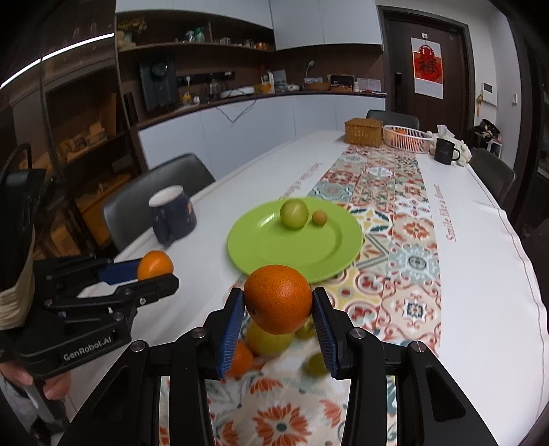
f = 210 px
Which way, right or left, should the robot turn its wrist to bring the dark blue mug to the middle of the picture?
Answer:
left
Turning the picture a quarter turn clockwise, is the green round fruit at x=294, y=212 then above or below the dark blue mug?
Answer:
below
